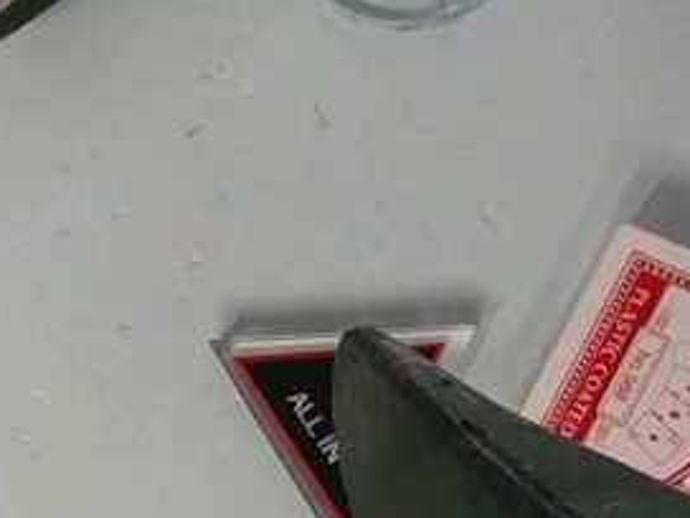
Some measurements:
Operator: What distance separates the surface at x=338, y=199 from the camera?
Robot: 12.5 inches
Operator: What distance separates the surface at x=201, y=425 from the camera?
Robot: 12.3 inches
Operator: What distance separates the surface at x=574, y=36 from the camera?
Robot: 12.4 inches
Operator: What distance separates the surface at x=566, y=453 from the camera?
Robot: 4.1 inches
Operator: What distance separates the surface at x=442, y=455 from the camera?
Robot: 4.3 inches
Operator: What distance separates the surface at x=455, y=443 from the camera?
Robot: 4.2 inches
